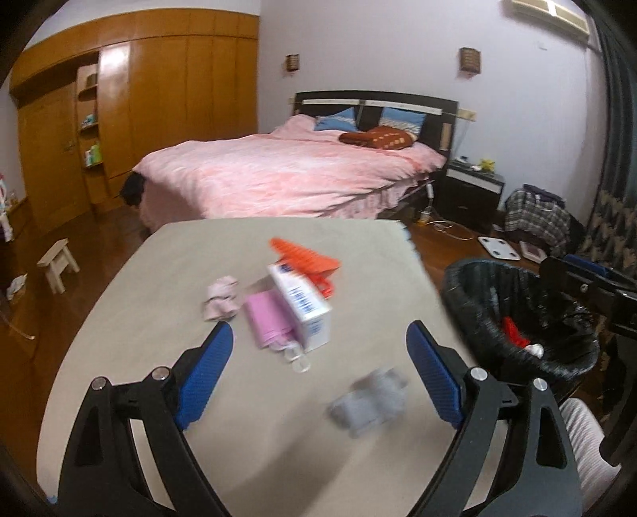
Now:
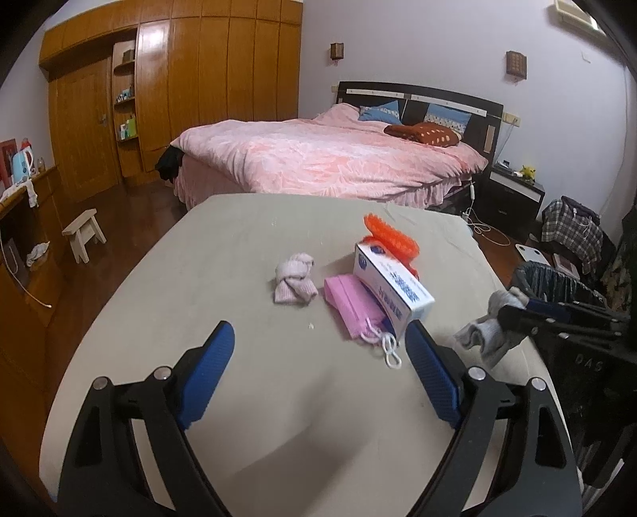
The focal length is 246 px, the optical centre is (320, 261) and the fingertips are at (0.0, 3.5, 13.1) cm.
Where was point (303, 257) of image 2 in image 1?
[227, 279]
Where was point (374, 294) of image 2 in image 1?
[283, 307]
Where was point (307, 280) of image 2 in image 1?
[228, 300]
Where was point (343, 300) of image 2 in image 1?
[257, 314]
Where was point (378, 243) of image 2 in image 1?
[289, 262]
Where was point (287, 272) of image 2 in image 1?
[212, 294]
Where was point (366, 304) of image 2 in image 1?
[276, 317]
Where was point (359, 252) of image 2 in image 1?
[270, 272]
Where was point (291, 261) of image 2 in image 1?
[214, 284]
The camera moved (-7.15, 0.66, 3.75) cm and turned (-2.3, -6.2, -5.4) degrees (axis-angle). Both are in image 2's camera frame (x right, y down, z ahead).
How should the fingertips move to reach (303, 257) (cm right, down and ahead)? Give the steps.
Same point in image 1: (227, 279)
Lens distortion: too large to triangulate
Depth by eye ~ 27.6 cm
Right of the camera = (x - centre x) * depth / focal length = (303 - 320) * 27.6 / 246 = -1.9 cm
Down from the camera = (y - centre y) * depth / focal length = (257 - 261) * 27.6 / 246 = -0.4 cm
From the fingertips = (right, down, depth) - fingertips = (-1.9, -0.4, 27.6) - (0.0, 3.5, 13.1) = (-1.9, -3.9, 14.5) cm
Between the fingers? no
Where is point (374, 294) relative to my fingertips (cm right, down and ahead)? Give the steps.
Same point in image 1: (283, 307)
Lens distortion: small
Without the rotation = (283, 307) rotated by (2.3, 6.2, 5.4) degrees = (306, 294)
Shift in x = 306 - 374 = -68 px
Pixels from centre = 306 - 320 = -14 px
Depth = (focal length * move right - pixels from centre * move ahead) / shift = (246 * (-7.15) - (-14) * 3.75) / (-68) = (-1758.9 - (-52.5)) / (-68) = -1706.4 / (-68) = 25.1 cm
Right of the camera ~ 5.7 cm
Down from the camera ~ 3.5 cm
From the fingertips = (right, down, depth) - fingertips = (5.7, 3.5, 25.1) - (0.0, 3.5, 13.1) = (5.7, 0.0, 12.0) cm
Between the fingers? no
